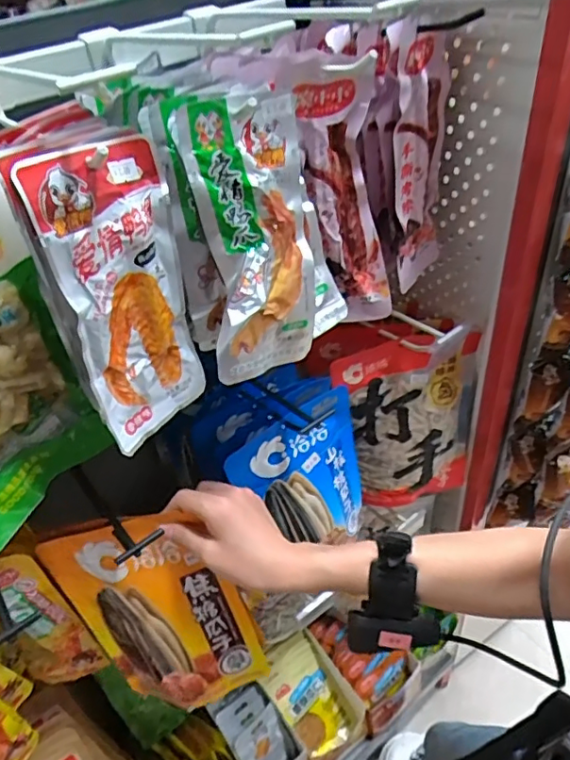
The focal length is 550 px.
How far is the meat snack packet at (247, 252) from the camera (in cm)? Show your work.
Endpoints: (227, 94), (281, 366)
Real span ≈ 19.2 cm
Span in pixels = √((281 − 227)² + (366 − 94)²) = 277 px
Depth = focal length × real span ÷ span in pixels = 550 × 19.2 ÷ 277 = 38.1 cm
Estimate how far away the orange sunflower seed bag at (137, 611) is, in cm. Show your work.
Endpoints: (106, 526), (213, 702)
Real span ≈ 19.0 cm
Span in pixels = √((213 − 106)² + (702 − 526)²) = 206 px
Depth = focal length × real span ÷ span in pixels = 550 × 19.0 ÷ 206 = 50.7 cm
